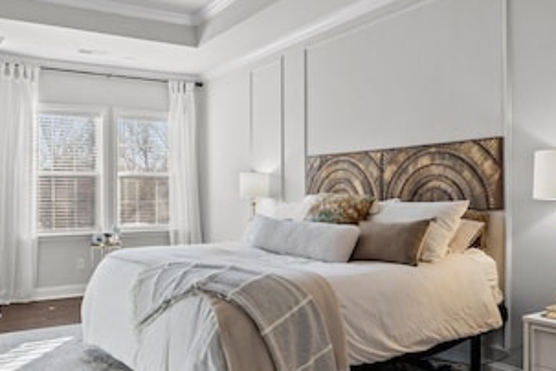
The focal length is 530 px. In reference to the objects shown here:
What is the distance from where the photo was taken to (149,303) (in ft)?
9.68

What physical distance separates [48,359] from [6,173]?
2.67 m

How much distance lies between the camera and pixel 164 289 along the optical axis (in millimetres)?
2878

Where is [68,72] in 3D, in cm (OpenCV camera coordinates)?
(-248, -133, 602)

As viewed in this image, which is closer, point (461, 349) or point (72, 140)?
point (461, 349)

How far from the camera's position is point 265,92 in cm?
592

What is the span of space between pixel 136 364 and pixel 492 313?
2.23m

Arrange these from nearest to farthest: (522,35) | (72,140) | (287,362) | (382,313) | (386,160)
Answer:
(287,362) < (382,313) < (522,35) < (386,160) < (72,140)

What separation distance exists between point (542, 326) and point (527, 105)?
1423 millimetres

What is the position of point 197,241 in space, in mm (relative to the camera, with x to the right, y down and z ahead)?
(-1076, 737, 6797)

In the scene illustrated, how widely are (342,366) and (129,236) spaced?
171 inches

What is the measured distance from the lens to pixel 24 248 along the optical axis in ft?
18.3

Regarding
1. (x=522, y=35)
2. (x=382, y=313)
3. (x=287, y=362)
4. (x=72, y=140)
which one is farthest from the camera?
(x=72, y=140)

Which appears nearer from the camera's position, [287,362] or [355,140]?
[287,362]

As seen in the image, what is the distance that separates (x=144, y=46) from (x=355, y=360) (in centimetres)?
396

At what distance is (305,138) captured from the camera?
5.38m

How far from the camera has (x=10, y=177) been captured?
5513 mm

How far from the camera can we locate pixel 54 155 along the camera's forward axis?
19.5 ft

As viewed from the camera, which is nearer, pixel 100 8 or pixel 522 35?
pixel 522 35

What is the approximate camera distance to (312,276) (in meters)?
2.82

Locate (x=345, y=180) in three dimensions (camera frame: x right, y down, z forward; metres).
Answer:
(0.57, -0.03, 4.89)

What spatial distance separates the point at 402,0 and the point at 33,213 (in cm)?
429

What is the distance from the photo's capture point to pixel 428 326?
3.16 metres
